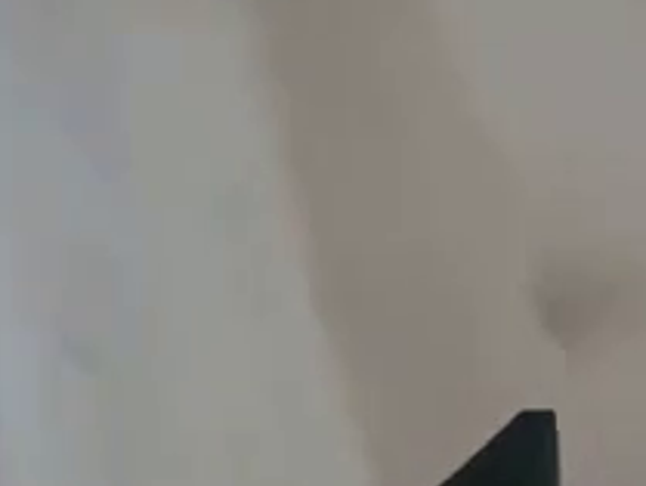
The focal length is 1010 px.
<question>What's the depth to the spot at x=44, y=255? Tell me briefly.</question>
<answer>Roughly 277mm.</answer>
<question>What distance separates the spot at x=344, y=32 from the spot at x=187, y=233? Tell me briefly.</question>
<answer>My estimate is 63mm.</answer>
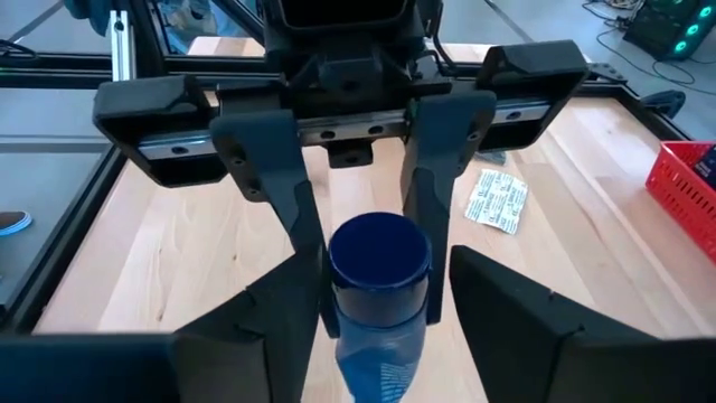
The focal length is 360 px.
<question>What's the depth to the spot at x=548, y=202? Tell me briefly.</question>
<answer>Roughly 413mm.</answer>
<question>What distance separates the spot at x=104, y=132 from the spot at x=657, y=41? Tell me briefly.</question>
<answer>My estimate is 3746mm.</answer>
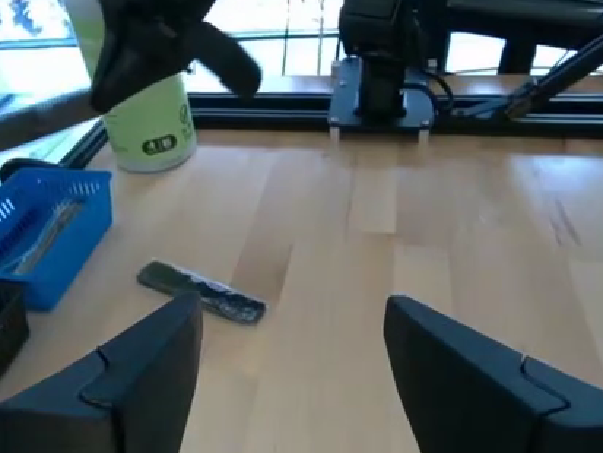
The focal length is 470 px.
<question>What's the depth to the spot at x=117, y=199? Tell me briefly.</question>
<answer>Roughly 520mm.</answer>
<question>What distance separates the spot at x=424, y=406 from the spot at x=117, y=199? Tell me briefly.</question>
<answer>My estimate is 494mm.</answer>
